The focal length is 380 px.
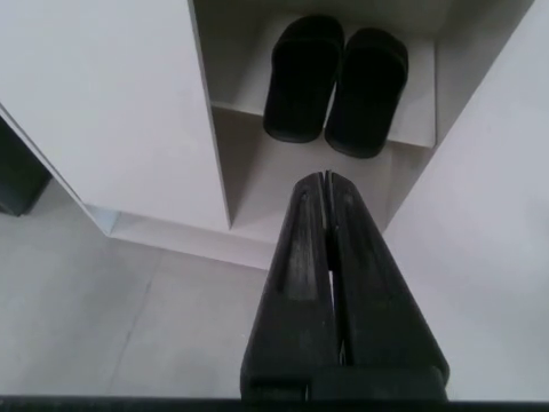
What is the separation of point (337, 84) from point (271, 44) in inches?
4.79

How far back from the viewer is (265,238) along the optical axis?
70.1 centimetres

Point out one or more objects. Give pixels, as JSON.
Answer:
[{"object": "black slippers", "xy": [336, 84]}]

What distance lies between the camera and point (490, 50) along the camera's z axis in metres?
0.326

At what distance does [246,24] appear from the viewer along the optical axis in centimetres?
56.9

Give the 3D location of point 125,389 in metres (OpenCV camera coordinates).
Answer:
(-0.273, 0.338, 0.703)

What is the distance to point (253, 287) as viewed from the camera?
2.643 ft

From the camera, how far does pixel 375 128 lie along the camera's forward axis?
0.493 metres

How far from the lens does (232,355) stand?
2.447 feet

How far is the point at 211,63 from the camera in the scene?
535 mm

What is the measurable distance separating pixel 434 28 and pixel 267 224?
16.74 inches

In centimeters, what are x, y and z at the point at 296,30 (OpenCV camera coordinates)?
(3.2, -24.7, 52.2)

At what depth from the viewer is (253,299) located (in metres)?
0.795
